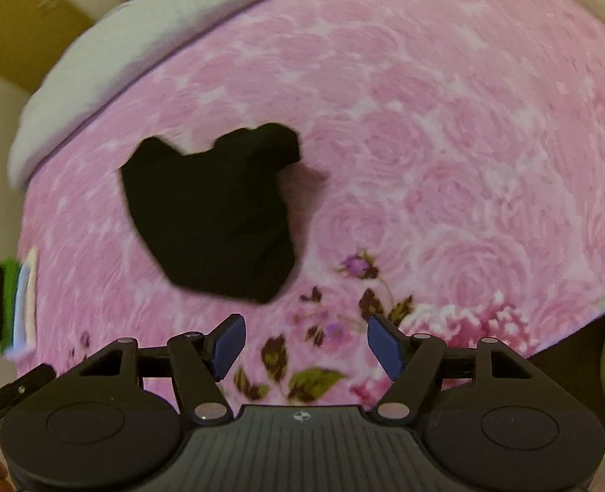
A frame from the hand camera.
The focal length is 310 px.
depth reading for pixel column 568, row 208 - 12 in
camera distance difference pixel column 78, row 309 vs pixel column 530, row 175 - 10 in
pixel column 346, row 308 camera depth - 16 in
pixel column 80, row 68 to pixel column 78, row 309 dist - 35 in
closer one (pixel column 387, row 49, pixel column 517, row 244) - Pixel column 517, row 244
pixel column 80, row 68 depth estimate - 31 in
pixel column 387, row 49–pixel column 568, row 208 distance - 16 in
distance pixel column 530, row 175 to pixel column 346, row 308 - 13 in
